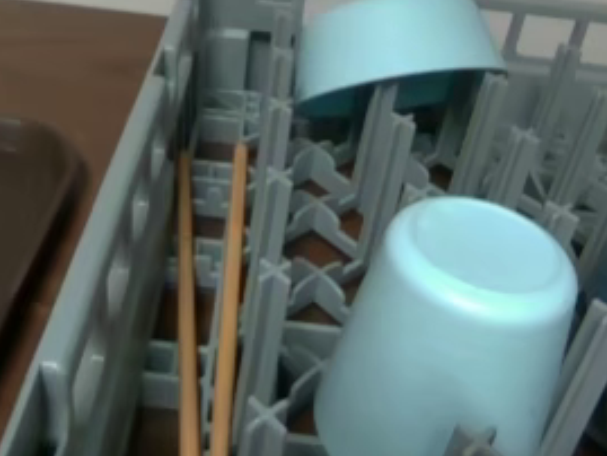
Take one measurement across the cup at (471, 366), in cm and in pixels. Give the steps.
Physical size ≈ 6.4 cm
Edge pixels: (344, 331), (554, 390)
Size in pixels = √((554 − 344)² + (390 − 331)²) = 218 px
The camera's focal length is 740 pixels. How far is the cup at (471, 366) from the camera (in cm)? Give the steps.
Distance = focal length × physical size ÷ size in pixels = 740 × 6.4 ÷ 218 = 21.7 cm
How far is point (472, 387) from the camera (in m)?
0.205
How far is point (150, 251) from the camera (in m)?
0.292
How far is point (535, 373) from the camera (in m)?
0.206
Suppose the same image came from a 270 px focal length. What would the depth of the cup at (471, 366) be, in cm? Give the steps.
Distance = focal length × physical size ÷ size in pixels = 270 × 6.4 ÷ 218 = 7.9 cm
